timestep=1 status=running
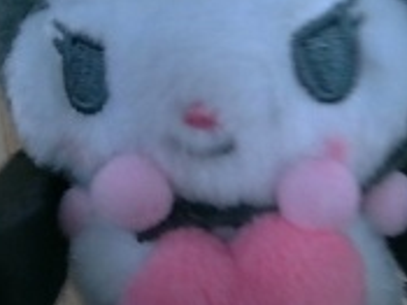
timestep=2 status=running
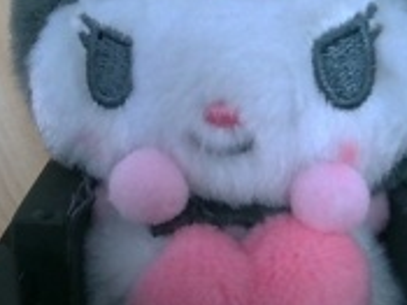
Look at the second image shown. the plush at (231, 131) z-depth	7.3 centimetres.
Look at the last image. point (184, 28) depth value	7.2 centimetres.
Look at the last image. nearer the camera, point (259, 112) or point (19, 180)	Point (259, 112).
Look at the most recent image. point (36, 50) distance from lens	7.6 centimetres.
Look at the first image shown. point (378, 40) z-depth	6.2 centimetres.
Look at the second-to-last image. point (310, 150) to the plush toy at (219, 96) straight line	1.3 centimetres.
